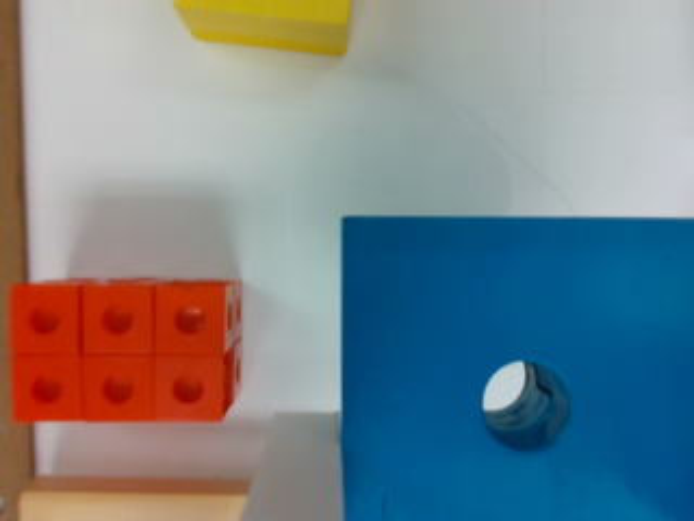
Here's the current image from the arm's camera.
The spot at (90, 87) is at a depth of 209 mm.
The depth of the spot at (129, 448) is 212 mm.
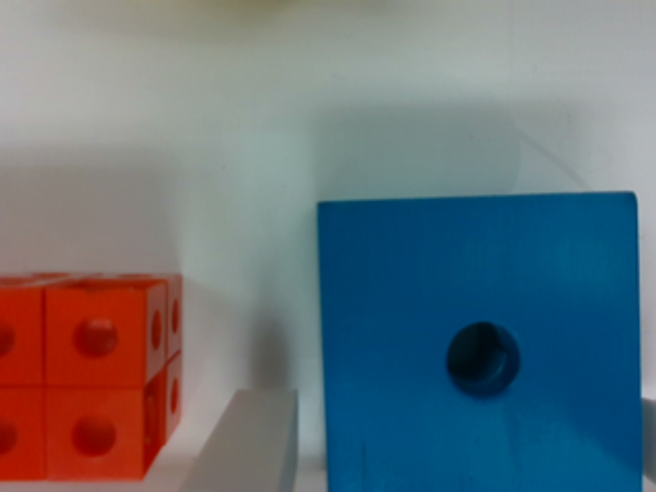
The spot at (454, 302) is at a depth of 127 mm.
The depth of the spot at (429, 99) is 157 mm.
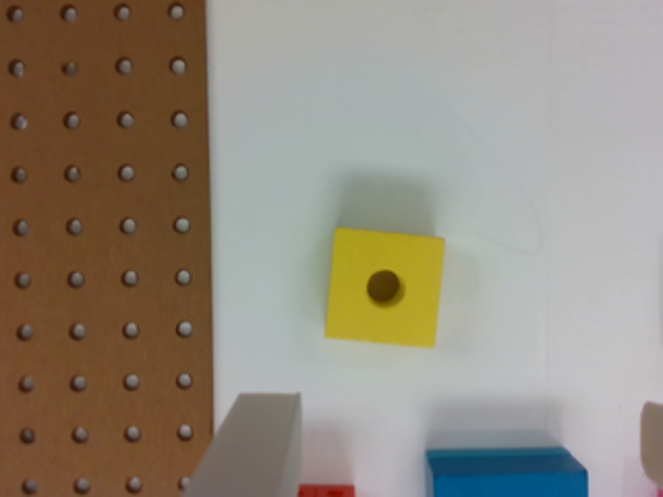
The spot at (407, 371) is at a depth of 303 mm.
The depth of the spot at (378, 40) is 303 mm.
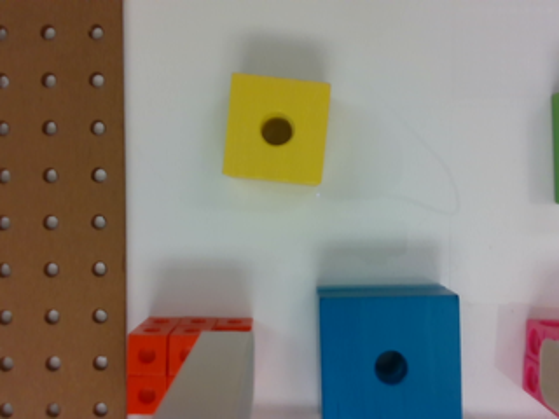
The spot at (420, 61) is at a depth of 275 mm.
The depth of the spot at (339, 56) is 275 mm.
